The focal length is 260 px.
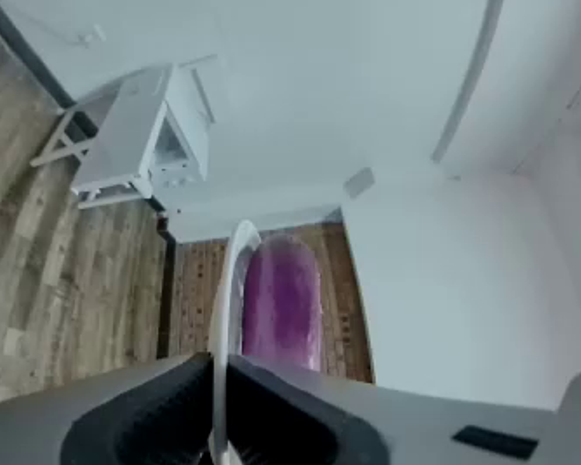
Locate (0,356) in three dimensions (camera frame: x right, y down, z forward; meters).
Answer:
(-0.970, 0.464, 0.504)

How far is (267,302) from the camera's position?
0.417ft

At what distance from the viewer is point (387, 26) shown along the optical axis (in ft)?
3.175

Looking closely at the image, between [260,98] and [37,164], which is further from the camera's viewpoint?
[260,98]

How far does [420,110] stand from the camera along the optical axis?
141.9 cm

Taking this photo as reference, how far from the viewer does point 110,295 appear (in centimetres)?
120.7

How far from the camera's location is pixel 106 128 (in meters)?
0.681

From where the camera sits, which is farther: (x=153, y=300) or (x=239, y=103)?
(x=153, y=300)

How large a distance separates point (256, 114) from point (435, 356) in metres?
1.699

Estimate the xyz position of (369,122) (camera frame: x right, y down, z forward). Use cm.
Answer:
(46.3, -60.4, 145.1)

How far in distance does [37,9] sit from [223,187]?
143.5cm

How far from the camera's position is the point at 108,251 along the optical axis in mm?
1240

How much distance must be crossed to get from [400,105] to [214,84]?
988 millimetres

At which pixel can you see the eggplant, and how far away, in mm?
[279, 303], 128 mm

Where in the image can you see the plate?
(225,300)

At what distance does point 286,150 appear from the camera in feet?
5.067

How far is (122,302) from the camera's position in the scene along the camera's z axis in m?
1.313

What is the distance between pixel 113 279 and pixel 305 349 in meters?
1.526

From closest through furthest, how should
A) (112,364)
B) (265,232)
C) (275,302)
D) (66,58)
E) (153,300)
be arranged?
1. (275,302)
2. (66,58)
3. (112,364)
4. (153,300)
5. (265,232)
